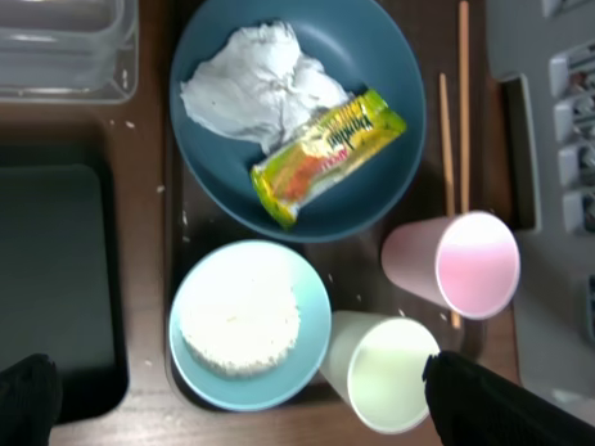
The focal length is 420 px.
How far apart are the jaw tips and the white tissue, in cm?
26.3
Find: distance between gripper tips and the snack wrapper. (in cm)
28.2
